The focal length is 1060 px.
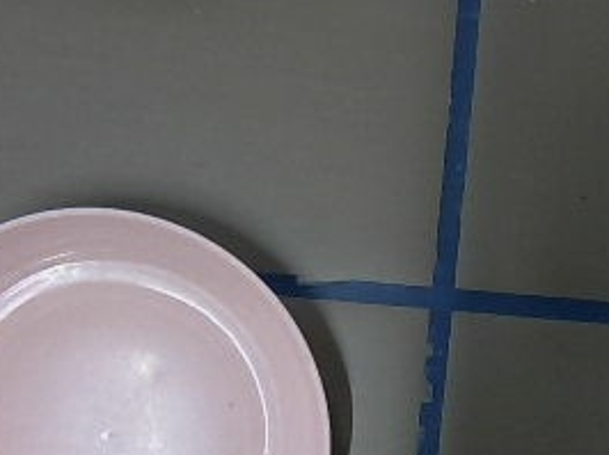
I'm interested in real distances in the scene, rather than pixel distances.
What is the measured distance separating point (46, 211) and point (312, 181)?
0.11 m

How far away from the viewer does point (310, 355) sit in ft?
1.49

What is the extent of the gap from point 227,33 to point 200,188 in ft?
0.22

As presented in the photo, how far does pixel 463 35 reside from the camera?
46.6 centimetres

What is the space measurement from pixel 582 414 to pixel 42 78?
0.28 metres

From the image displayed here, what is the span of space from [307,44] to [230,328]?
0.13 meters

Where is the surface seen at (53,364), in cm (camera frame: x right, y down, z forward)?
(-11.2, 6.2, 48.2)

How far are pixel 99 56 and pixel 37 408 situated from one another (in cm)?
15.9

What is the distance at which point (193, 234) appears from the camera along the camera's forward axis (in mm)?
453

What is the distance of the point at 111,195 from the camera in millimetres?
482

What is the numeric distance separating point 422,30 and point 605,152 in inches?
3.76

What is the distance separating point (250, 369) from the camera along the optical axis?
0.47m

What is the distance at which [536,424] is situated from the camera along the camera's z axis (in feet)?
1.52

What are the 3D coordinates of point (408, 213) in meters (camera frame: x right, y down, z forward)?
(0.046, -0.006, 0.469)

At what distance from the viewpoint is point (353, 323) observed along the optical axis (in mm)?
472

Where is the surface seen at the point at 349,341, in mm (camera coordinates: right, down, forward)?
(20, 51, 472)

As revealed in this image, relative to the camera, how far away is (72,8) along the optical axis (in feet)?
1.58

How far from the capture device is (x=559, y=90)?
462 millimetres
